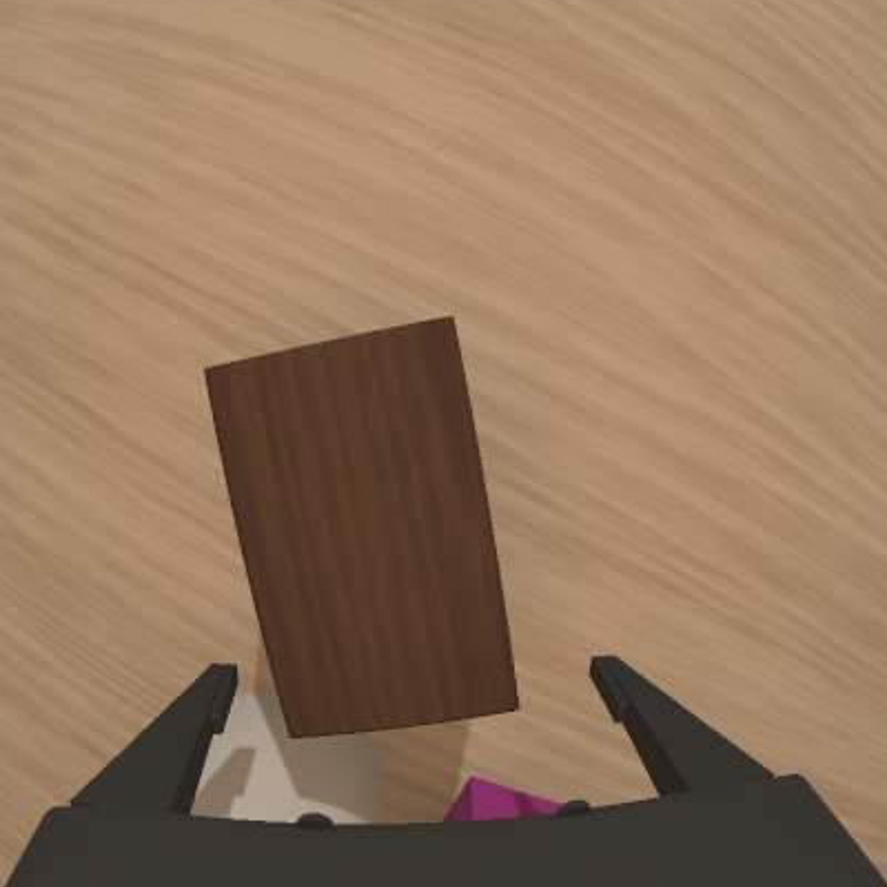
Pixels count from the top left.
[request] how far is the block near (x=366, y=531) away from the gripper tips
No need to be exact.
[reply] Distance from the fingertips to the block near (x=366, y=531): 4 cm.
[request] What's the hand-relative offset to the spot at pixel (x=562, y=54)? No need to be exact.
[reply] In the tool frame, the spot at pixel (x=562, y=54) is offset from the fingertips by 5 cm to the right, 15 cm up and 7 cm forward.
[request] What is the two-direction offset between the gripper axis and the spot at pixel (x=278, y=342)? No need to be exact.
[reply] The horizontal and vertical correction to target the spot at pixel (x=278, y=342) is 4 cm to the left and 6 cm up.
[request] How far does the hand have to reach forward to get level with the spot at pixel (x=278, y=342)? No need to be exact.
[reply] Measured along the approach axis, the fingertips are short of the spot at pixel (x=278, y=342) by 7 cm.
